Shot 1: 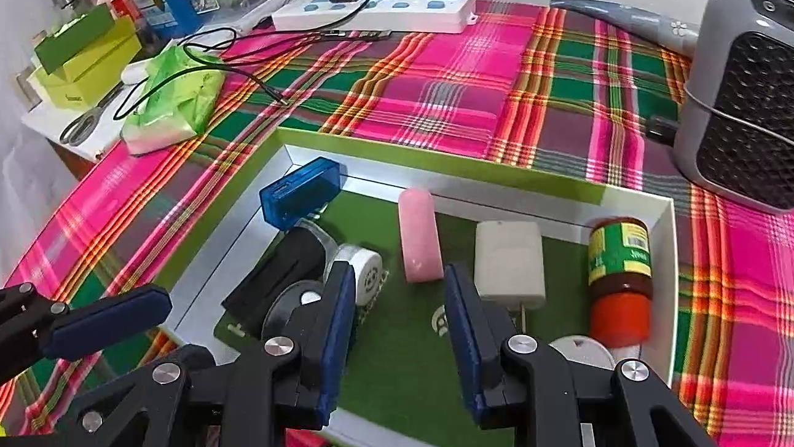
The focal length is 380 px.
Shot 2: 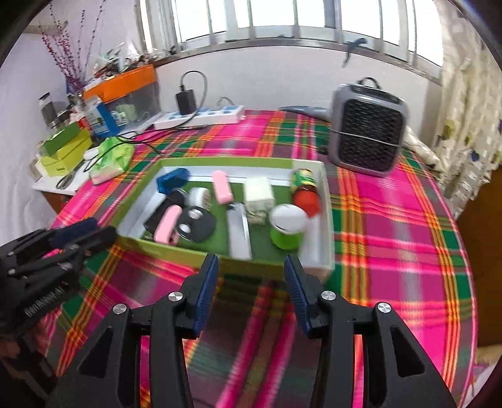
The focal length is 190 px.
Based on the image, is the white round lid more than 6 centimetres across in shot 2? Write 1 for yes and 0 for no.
0
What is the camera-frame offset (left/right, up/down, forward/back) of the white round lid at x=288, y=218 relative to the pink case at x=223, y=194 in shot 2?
right by 6.5 centimetres, down by 2.6 centimetres, back by 5.0 centimetres
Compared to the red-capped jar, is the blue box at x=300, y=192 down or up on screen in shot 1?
up
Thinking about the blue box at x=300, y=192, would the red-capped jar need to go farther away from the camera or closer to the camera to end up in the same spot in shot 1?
farther
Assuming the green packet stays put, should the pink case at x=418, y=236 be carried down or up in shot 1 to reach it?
up
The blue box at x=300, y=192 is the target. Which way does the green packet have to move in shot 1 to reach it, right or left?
right
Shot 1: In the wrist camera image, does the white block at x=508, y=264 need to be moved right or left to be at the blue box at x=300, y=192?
left
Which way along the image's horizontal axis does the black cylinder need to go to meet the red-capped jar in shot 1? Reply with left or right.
right
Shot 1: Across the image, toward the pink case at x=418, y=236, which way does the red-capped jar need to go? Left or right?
left
